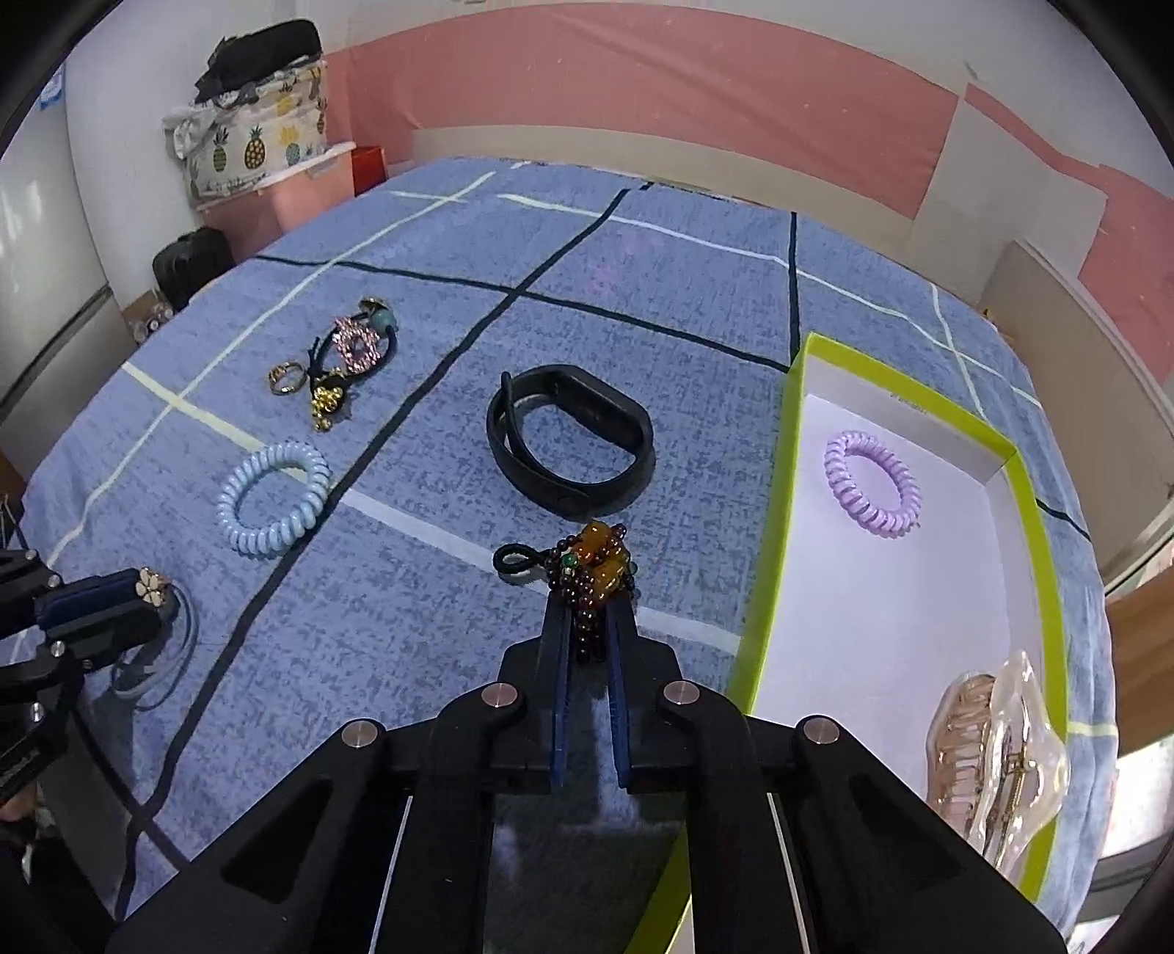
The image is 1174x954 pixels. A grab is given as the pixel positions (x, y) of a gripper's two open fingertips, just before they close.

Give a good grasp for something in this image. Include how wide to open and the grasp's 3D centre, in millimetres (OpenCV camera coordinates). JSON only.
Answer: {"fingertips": [[843, 428], [892, 550]], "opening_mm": 67, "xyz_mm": [126, -4, 172]}

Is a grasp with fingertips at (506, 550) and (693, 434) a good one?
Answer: No

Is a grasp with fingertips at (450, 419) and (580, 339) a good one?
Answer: No

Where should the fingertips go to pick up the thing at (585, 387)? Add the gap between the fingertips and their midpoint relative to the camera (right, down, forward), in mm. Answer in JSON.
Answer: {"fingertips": [[459, 432], [677, 445]], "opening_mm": 84, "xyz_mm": [-6, -21, 170]}

